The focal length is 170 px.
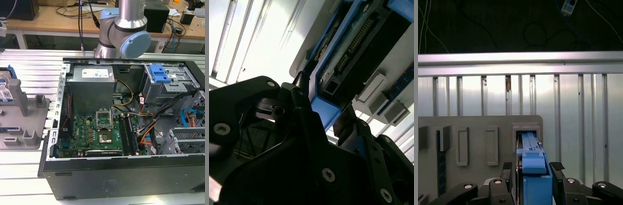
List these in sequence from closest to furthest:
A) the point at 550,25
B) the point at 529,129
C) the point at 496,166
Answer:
the point at 529,129 < the point at 496,166 < the point at 550,25

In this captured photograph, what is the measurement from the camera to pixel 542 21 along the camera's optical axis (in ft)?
3.604

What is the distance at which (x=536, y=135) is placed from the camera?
0.234 m

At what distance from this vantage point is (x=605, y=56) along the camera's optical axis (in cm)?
27.8

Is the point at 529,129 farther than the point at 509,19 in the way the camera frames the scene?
No

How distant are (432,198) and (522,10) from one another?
1.132 metres

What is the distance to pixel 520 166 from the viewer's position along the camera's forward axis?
12.5 cm

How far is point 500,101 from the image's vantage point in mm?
277

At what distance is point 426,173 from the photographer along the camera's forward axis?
26.7 centimetres

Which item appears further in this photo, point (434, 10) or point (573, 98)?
point (434, 10)

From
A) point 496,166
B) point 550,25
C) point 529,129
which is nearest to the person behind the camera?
point 529,129

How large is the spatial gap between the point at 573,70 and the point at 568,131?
101 millimetres

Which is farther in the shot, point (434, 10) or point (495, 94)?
point (434, 10)

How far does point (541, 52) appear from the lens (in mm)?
279

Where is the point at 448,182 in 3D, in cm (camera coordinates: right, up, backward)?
(-11.4, -12.7, -26.6)

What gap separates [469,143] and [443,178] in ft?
0.215

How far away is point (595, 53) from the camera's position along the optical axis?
0.914ft

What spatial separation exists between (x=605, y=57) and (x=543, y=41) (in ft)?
2.891

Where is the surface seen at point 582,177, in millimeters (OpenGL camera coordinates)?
(102, -124, -277)

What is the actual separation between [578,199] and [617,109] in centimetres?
23.2

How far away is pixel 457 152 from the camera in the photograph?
25.8 centimetres

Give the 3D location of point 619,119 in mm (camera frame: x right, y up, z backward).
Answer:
(163, -28, -278)

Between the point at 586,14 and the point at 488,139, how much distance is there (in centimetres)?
115.5
